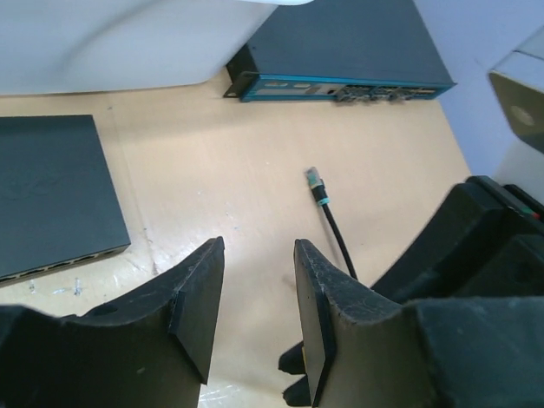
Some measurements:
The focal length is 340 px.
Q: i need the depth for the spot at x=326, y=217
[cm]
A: 37.4 cm or so.
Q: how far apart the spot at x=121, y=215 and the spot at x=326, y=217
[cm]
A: Somewhere around 21.7 cm.
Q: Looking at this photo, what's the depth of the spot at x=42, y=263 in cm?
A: 19.8 cm from the camera.
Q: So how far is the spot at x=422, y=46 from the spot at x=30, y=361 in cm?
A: My estimate is 67.6 cm.
